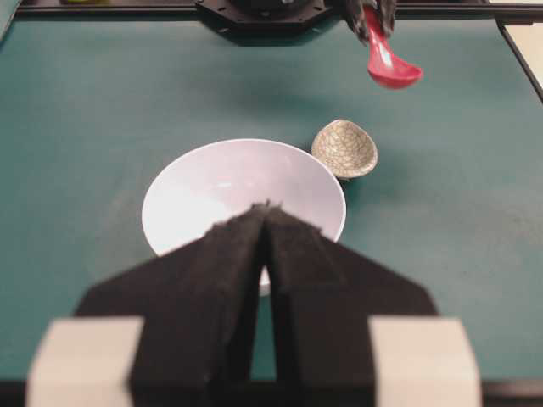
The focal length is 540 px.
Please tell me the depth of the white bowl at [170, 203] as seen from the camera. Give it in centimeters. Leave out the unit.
44.8

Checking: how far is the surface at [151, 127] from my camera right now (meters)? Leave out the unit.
0.572

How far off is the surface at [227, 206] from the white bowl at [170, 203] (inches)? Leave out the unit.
2.1

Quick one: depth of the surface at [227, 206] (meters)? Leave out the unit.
0.477

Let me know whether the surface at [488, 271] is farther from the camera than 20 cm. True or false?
True.

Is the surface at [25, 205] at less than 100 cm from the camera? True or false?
True.

